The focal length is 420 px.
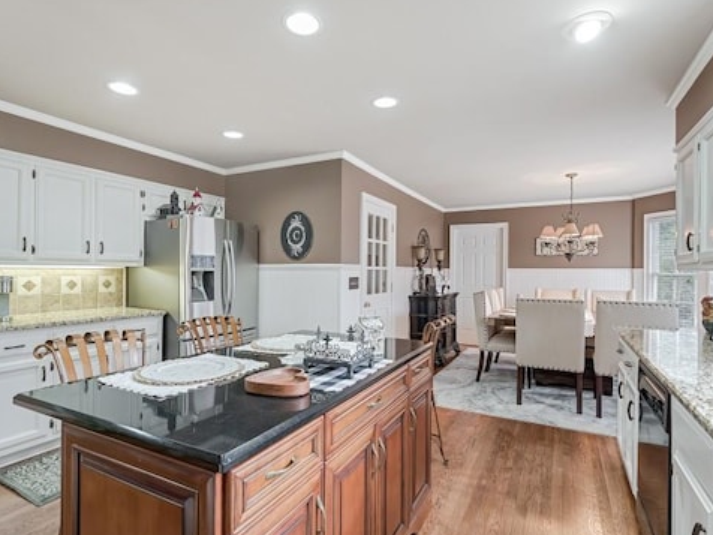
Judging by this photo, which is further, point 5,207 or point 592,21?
point 5,207

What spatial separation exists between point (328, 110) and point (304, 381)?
235 centimetres

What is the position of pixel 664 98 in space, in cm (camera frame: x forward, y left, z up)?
(289, -211, 116)

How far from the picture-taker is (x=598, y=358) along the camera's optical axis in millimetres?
3891

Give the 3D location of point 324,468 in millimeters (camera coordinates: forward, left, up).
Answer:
(1288, 101, -626)

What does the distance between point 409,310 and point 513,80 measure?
380cm

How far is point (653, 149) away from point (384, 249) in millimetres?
2915

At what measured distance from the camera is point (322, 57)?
2.37m

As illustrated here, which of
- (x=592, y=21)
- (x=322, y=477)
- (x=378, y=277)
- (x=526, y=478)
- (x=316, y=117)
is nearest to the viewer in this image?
(x=322, y=477)

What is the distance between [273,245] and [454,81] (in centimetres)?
256

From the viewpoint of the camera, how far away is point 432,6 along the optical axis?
1918 millimetres

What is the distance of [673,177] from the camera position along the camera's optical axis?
17.1 feet

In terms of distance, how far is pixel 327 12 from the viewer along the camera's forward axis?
77.3 inches

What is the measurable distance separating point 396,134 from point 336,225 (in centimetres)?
104

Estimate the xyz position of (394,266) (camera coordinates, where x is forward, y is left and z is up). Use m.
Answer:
(5.42, -0.49, 0.01)

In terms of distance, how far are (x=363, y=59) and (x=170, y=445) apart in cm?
218

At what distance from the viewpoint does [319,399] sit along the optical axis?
1302 mm

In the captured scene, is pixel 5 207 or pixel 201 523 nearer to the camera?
pixel 201 523

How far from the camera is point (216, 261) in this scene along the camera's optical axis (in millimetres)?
3912

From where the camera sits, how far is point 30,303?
11.0 feet

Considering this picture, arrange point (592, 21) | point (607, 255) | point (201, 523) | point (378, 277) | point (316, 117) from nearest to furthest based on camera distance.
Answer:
point (201, 523)
point (592, 21)
point (316, 117)
point (378, 277)
point (607, 255)

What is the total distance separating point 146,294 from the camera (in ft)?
12.6

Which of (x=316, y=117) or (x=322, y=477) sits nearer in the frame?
(x=322, y=477)
